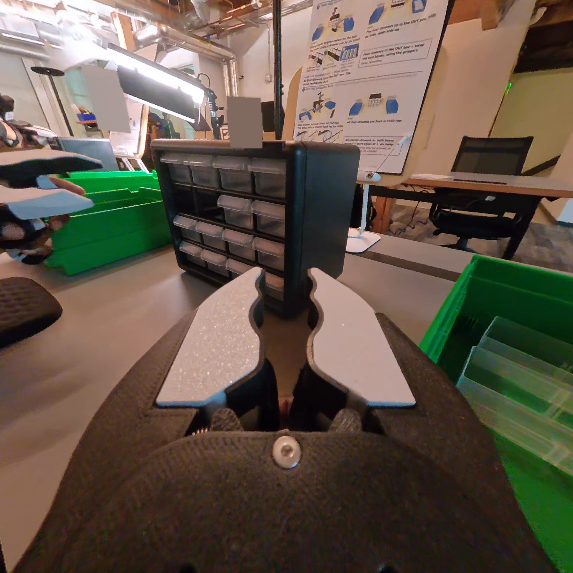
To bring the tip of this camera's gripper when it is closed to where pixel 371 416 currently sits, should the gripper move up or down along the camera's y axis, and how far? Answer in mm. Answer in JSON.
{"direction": "down", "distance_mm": 42}

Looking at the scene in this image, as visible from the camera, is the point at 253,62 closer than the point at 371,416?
No

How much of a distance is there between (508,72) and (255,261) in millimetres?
7287

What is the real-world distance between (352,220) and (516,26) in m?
5.876

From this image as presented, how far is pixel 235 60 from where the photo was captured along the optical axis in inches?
194.12

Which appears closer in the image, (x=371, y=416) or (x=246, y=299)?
(x=371, y=416)

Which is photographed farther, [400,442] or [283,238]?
[283,238]

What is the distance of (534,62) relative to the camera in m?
4.481

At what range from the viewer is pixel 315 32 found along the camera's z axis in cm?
52.8

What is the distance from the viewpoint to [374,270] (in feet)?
1.571

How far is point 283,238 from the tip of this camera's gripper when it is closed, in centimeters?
15.8

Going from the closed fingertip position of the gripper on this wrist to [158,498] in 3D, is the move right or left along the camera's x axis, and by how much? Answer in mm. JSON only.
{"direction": "left", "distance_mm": 23}

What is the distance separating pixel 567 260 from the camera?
229.8 centimetres

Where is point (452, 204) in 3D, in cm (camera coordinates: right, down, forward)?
(103.5, -51.3, 150.1)

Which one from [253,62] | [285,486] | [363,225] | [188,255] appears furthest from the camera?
[253,62]

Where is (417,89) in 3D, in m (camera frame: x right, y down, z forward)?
(0.236, -0.356, 0.435)

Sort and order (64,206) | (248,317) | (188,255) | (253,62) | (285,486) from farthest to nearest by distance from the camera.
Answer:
1. (253,62)
2. (188,255)
3. (64,206)
4. (248,317)
5. (285,486)

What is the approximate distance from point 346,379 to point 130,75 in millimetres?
1074

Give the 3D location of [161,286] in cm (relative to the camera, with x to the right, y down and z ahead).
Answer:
(-21.4, 0.1, 41.0)

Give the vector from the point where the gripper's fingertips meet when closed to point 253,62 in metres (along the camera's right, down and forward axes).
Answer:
(-0.675, -4.576, 4.775)

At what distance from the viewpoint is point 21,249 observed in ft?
0.830

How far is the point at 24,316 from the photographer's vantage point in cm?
30.5

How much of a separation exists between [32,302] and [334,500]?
464 millimetres

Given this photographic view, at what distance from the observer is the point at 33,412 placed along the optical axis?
0.217 metres

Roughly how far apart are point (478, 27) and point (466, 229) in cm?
581.8

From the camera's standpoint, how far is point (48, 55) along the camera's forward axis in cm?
438.2

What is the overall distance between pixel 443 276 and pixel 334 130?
0.390 m
